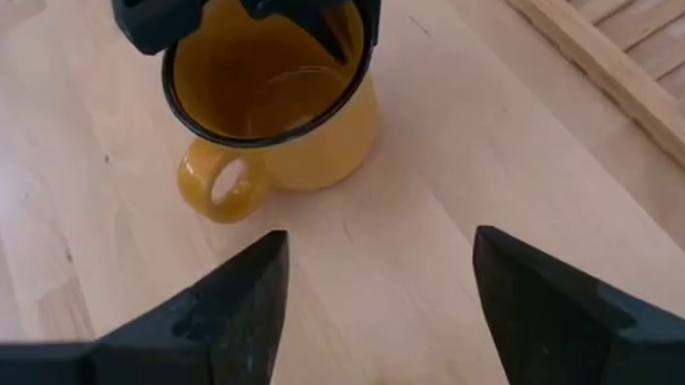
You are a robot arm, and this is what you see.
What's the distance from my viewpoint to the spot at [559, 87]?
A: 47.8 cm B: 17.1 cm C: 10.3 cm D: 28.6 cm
D
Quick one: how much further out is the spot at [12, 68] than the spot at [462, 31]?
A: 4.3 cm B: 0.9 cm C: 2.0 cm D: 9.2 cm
D
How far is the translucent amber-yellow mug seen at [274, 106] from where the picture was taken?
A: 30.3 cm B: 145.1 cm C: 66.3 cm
A
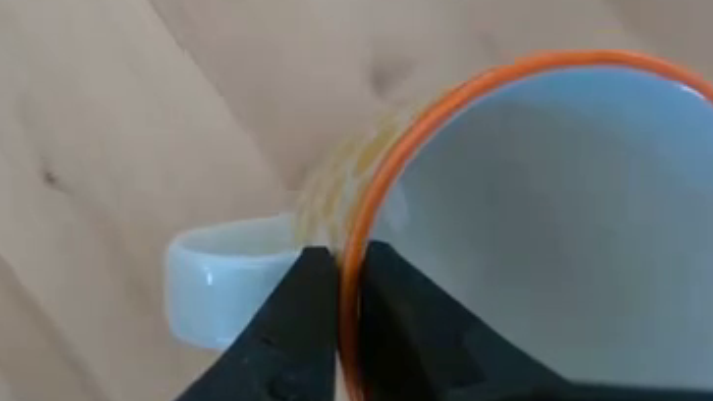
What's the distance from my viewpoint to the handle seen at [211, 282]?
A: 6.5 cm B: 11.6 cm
B
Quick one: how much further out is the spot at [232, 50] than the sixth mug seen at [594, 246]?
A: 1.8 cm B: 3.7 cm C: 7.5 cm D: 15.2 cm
C
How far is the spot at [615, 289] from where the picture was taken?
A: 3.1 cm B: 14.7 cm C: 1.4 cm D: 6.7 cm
B
